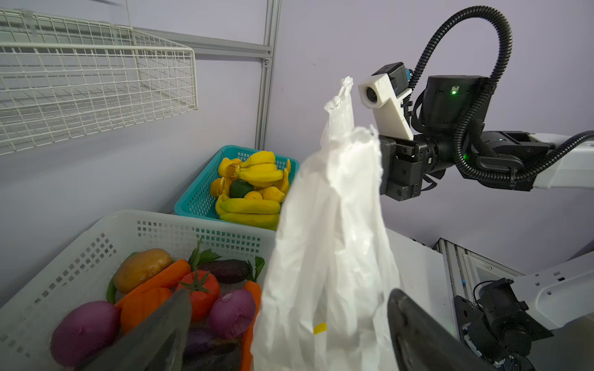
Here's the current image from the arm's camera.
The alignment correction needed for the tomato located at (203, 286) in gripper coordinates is 15.0 centimetres left and 22.5 centimetres down.
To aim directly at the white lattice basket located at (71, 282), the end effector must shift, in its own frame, down.
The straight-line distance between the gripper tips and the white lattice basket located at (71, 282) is 42.9 centimetres.
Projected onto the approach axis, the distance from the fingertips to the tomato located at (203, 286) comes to 18.9 centimetres.
